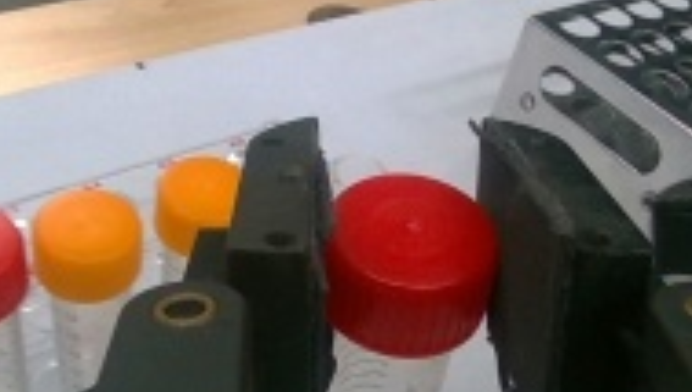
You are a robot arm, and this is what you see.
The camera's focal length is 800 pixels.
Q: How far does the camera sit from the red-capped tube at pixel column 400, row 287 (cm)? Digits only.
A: 9.3
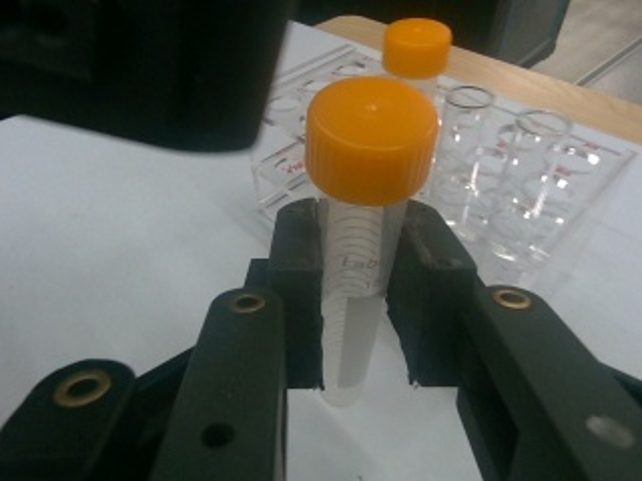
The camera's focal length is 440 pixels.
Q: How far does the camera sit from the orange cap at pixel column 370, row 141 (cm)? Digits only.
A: 5.7
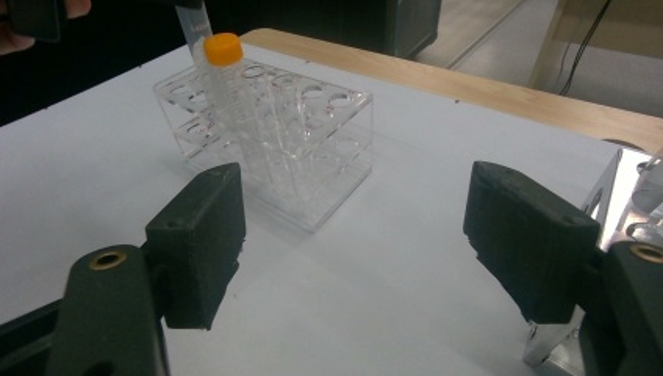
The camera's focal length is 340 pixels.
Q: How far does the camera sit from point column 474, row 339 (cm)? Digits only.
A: 18.6
